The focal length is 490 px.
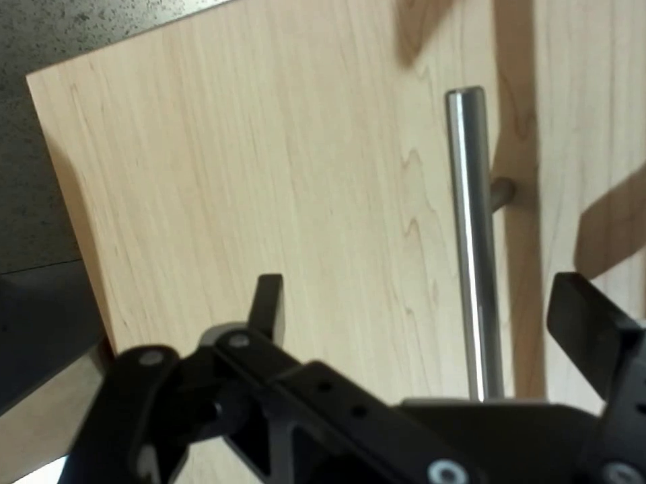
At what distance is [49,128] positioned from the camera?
0.378m

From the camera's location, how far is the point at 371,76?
0.276 meters

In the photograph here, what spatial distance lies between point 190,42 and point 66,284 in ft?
1.689

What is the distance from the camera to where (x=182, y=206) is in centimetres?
36.8

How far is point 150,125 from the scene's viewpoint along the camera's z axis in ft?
1.170

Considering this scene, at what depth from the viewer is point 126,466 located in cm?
7.9

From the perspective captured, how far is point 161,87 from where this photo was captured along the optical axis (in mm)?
343

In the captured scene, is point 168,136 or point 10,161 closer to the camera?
point 168,136

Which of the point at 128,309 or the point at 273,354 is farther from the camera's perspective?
the point at 128,309

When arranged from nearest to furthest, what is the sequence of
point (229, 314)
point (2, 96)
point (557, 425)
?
point (557, 425) → point (229, 314) → point (2, 96)

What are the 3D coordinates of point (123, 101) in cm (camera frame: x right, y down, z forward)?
(-14.4, -10.2, 35.9)

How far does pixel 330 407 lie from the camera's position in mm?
86

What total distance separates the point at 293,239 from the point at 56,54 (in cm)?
50.3

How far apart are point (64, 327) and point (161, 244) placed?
1.263 ft

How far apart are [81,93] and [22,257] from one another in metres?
0.447

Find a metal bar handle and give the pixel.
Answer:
[474,222]

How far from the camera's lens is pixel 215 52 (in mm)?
318

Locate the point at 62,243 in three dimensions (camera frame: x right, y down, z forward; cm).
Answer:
(-37.5, 0.1, 71.6)
